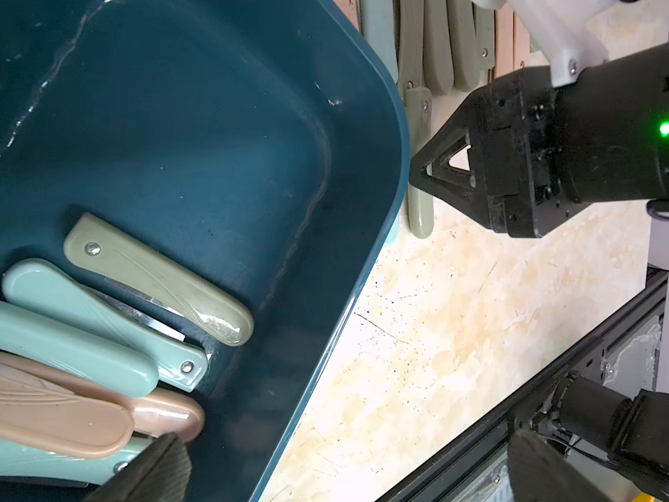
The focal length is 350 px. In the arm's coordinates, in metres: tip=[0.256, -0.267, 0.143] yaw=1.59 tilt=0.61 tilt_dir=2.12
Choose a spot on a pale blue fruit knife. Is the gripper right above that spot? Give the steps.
Pale blue fruit knife: at (37, 286)
Where the gripper would land: (234, 328)
Error right in the picture ≈ -0.080 m
Error up in the picture ≈ 0.033 m
Picture right, in the arm's axes = (cos(yaw), sin(yaw)) = (cos(1.59), sin(1.59)) = (-0.019, 1.000)
Picture up, in the arm's axes = (-sin(yaw), cos(yaw)) = (-1.000, -0.019)
Move = error right * picture right + error up * picture up = -0.080 * (-0.019, 1.000) + 0.033 * (-1.000, -0.019) = (-0.031, -0.081) m
New position = tip + move = (0.256, -0.267) + (-0.031, -0.081) = (0.225, -0.348) m
Distance to move = sqrt((-0.031)^2 + (-0.081)^2) = 0.087 m
Lined up (within 0.02 m)? 0.087 >= 0.02, so no
